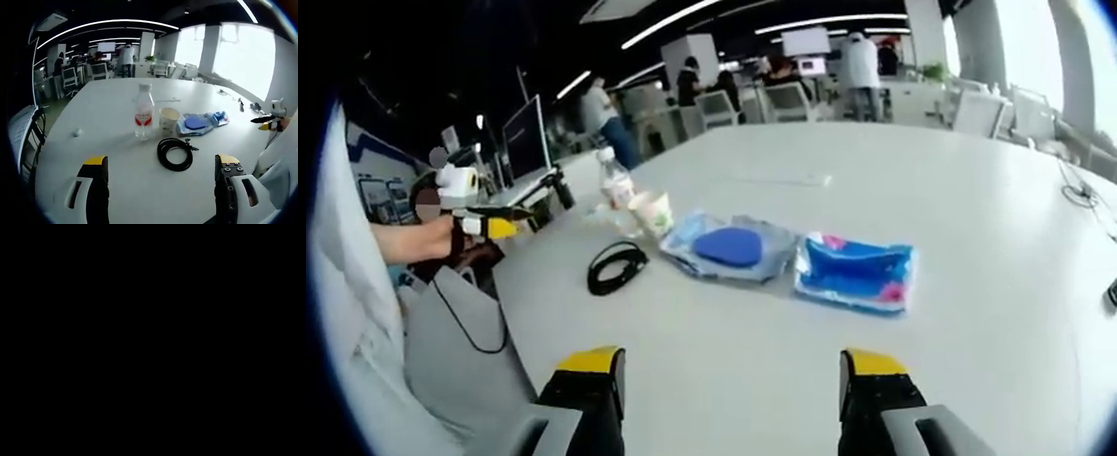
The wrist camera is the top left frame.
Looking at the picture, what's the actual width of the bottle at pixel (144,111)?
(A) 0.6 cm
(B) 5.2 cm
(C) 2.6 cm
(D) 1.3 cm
B

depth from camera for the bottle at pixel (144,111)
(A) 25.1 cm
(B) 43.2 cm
A

